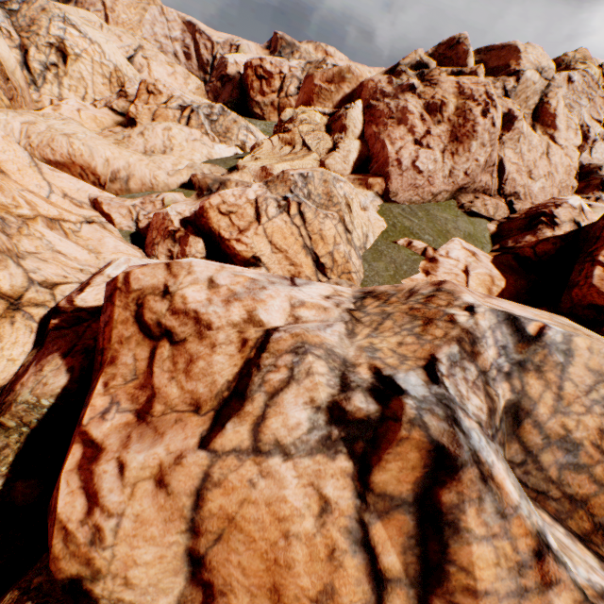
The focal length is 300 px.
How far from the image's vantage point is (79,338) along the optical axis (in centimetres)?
684

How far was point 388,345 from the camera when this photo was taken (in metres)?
4.64

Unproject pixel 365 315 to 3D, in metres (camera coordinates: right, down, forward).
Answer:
(1.13, 0.24, 5.38)

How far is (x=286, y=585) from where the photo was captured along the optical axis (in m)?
3.38

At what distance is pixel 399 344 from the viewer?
15.2 feet

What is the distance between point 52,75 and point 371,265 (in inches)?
1841

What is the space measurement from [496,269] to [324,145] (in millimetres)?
10248

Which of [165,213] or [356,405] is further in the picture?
[165,213]

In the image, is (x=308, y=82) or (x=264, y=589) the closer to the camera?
(x=264, y=589)

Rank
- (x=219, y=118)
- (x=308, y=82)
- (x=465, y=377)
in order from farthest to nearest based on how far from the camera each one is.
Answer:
(x=219, y=118) → (x=308, y=82) → (x=465, y=377)

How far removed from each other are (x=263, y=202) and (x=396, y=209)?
6918mm

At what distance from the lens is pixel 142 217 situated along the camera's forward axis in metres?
11.8

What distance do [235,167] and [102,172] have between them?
5837 mm

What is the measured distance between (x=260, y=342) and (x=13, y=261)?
7.24 metres

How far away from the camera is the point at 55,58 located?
35062 mm

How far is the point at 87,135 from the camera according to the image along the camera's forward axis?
41.3ft

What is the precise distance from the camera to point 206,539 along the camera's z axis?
360 cm

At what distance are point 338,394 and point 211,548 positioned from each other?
2.35 meters

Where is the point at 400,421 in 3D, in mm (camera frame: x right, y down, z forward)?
(1183, 1432, 3623)

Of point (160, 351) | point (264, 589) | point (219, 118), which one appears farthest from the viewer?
point (219, 118)

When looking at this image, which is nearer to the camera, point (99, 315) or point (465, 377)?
point (465, 377)

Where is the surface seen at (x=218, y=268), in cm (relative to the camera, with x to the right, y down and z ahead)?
(-148, -59, 535)

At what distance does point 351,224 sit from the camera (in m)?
11.6
